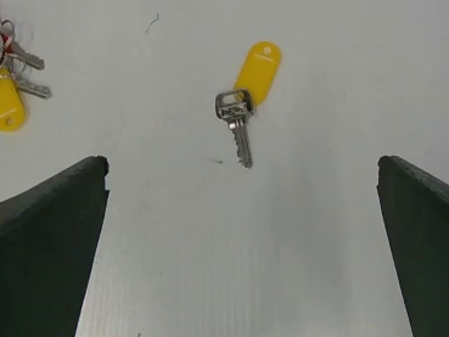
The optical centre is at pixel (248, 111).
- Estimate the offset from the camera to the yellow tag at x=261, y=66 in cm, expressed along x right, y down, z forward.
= (0.9, -3.0, 31.5)
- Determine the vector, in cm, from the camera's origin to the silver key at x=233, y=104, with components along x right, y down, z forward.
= (-1.0, -0.5, 30.5)
